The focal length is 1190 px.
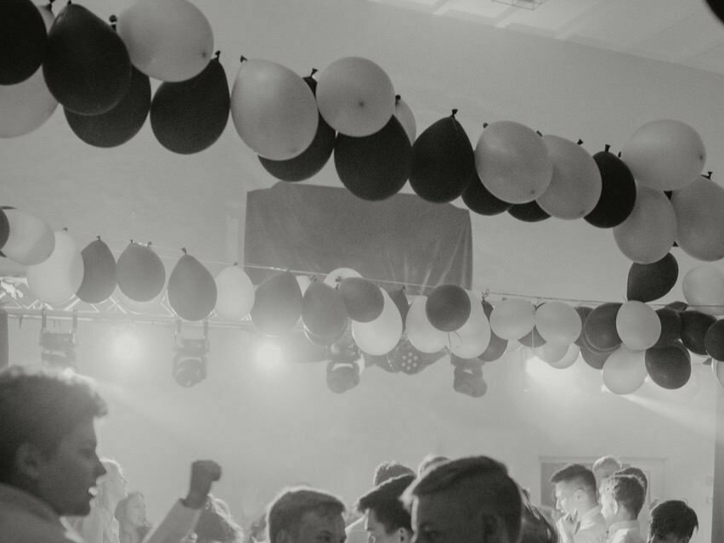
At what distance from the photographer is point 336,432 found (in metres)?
10.1

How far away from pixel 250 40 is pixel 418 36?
1.59m

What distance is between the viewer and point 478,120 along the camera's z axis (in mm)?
11068

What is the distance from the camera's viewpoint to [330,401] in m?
10.2

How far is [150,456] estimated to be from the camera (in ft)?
31.1

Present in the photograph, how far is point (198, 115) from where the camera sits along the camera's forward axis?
4343 millimetres

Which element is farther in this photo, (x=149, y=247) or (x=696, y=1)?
(x=696, y=1)

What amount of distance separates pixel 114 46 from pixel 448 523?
2347mm

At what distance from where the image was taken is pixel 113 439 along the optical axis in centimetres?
939

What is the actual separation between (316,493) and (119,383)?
6.33 metres

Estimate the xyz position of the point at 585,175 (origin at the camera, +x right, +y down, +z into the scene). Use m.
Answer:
(0.89, -0.38, 4.70)

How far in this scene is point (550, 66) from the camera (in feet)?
37.9

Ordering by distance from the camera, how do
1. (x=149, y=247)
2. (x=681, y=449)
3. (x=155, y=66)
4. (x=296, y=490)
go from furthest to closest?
(x=681, y=449)
(x=149, y=247)
(x=155, y=66)
(x=296, y=490)

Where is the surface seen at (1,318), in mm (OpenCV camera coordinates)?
(-2116, 290, 7345)

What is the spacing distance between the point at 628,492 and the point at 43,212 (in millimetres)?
5543

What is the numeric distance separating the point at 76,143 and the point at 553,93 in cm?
444

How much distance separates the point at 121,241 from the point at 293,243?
1.37m

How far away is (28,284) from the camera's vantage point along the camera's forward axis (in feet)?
23.9

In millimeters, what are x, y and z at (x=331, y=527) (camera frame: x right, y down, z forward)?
(-84, 709, 3284)

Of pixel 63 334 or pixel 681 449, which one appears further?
pixel 681 449

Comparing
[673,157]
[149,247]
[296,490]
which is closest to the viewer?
[296,490]

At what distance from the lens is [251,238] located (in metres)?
10.1

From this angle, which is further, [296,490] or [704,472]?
[704,472]
